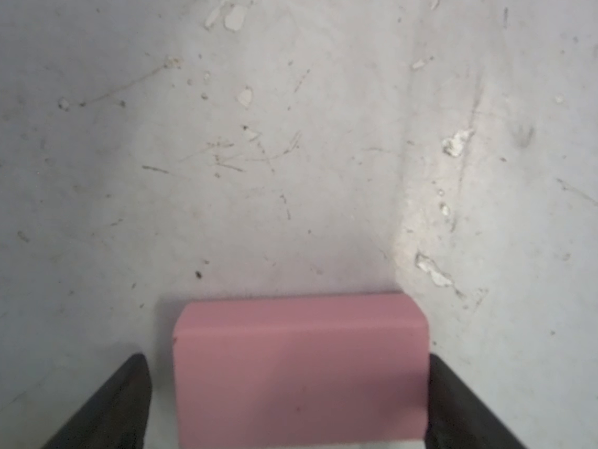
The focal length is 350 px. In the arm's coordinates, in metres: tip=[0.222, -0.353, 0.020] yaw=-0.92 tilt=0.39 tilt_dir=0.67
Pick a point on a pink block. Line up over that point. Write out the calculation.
Pink block: at (311, 369)
Going straight down, the gripper lands at: (283, 378)
Gap right in the picture ≈ 0.007 m
Gap up in the picture ≈ 0.007 m
Picture right, in the arm's axes = (cos(yaw), sin(yaw)) = (cos(-0.92), sin(-0.92)) = (0.606, -0.796)
Picture up, in the arm's axes = (-sin(yaw), cos(yaw)) = (0.796, 0.606)
Move = gap right × picture right + gap up × picture up = 0.007 × (0.606, -0.796) + 0.007 × (0.796, 0.606) = (0.010, -0.001) m
Target = tip + move = (0.222, -0.353) + (0.010, -0.001) = (0.232, -0.354) m
Length of the move = √(0.010² + (-0.001)²) = 0.010 m
Lined up before moving (within 0.02 m)? 0.010 < 0.02, so yes
